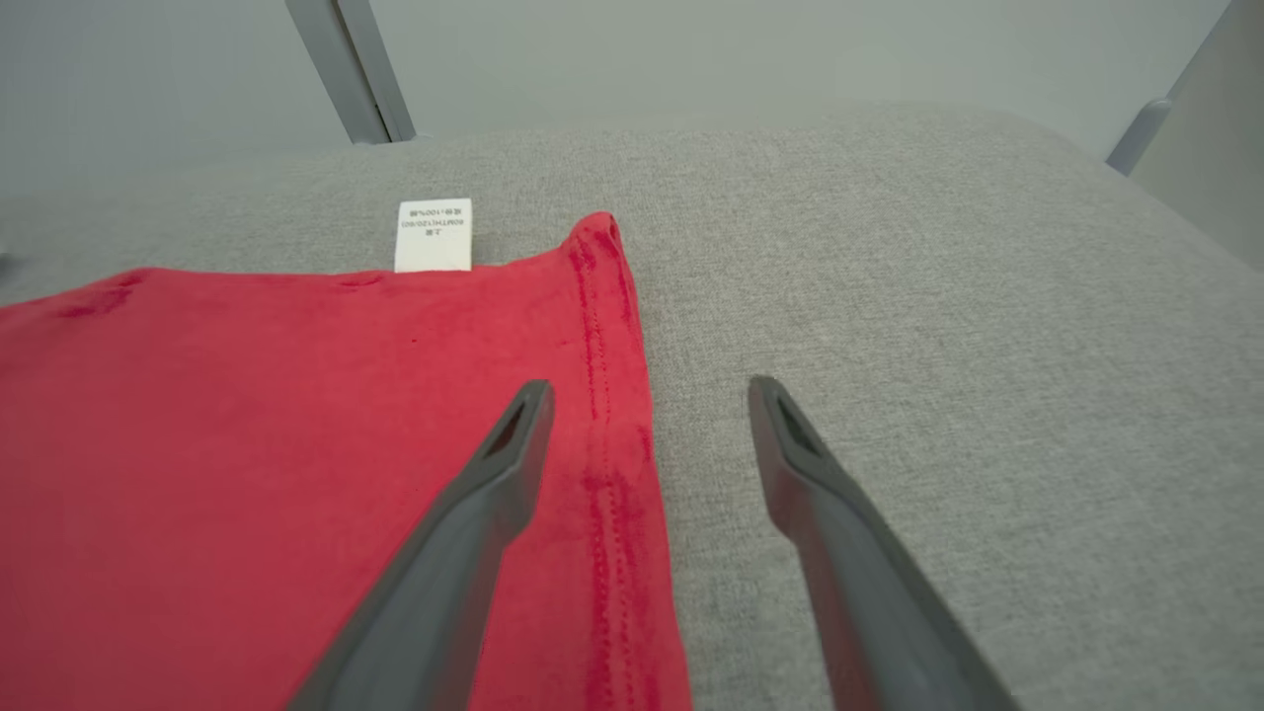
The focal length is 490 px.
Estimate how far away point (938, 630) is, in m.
0.056
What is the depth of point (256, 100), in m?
0.503
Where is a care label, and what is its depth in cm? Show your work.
Pixel: (434, 235)
Endpoints: (396, 235), (472, 235)
Span in the image = 472 - 396 = 76 px
Physical span ≈ 2.7 cm
Depth = focal length · physical span / span in the image = 490 · 2.7 / 76 = 17.4 cm
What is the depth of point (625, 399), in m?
0.141
